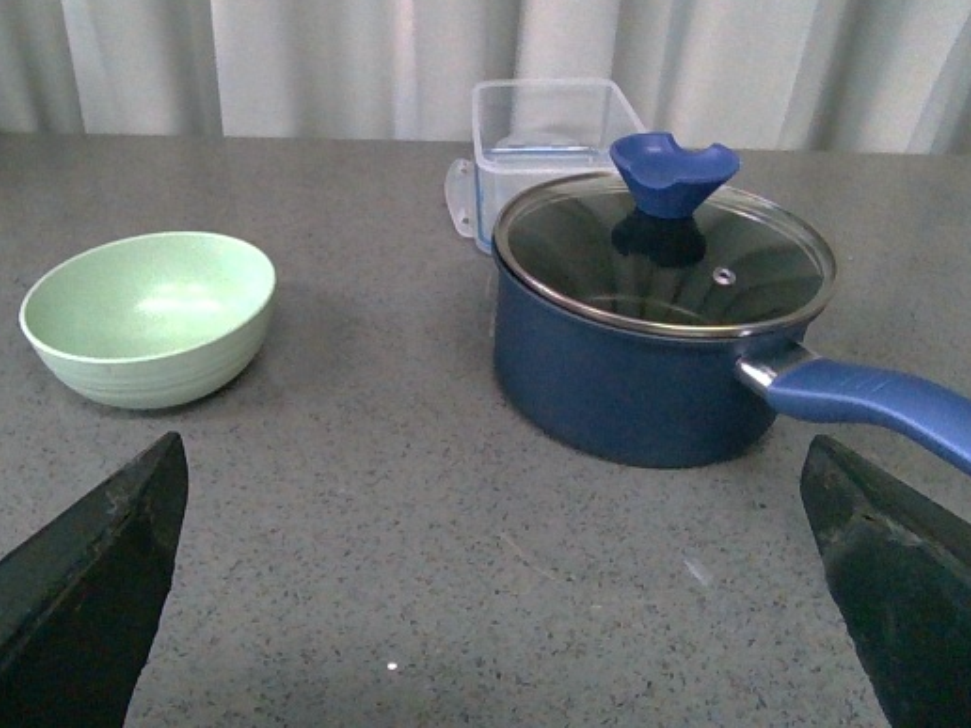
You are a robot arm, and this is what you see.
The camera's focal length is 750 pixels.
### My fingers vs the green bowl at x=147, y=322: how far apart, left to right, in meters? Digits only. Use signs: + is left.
+0.176

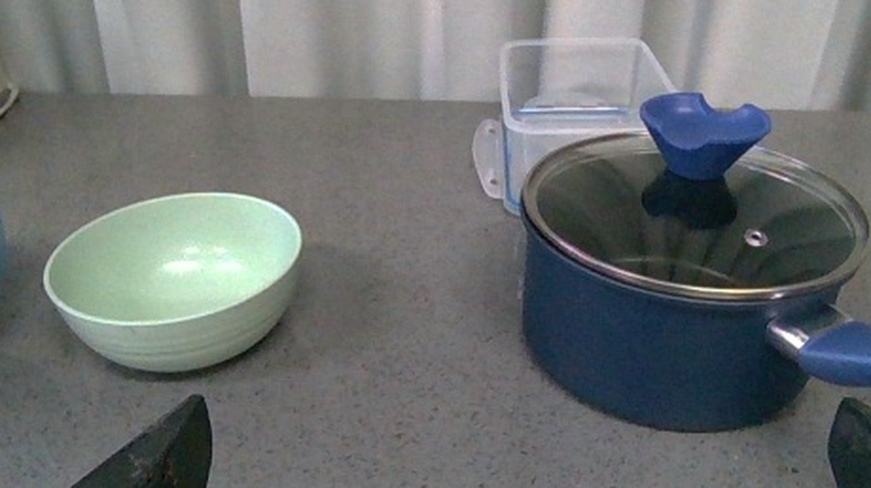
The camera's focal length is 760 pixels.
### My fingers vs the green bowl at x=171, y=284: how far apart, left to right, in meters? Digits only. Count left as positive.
+0.175

